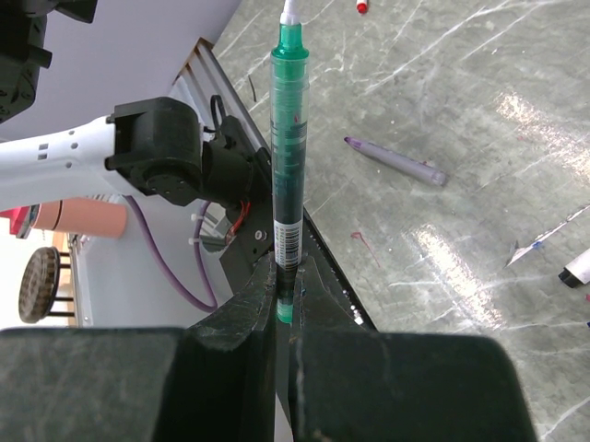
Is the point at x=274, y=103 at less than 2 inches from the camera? no
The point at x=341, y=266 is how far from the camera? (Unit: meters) 0.324 meters from the camera.
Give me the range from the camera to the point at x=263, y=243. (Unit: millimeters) Close to 382 millimeters.
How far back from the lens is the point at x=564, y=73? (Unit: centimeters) Approximately 23.3 centimeters.
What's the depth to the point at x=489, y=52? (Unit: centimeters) Its depth is about 26.8 centimeters.
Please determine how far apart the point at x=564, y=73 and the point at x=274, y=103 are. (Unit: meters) About 0.237 meters, straight-line.
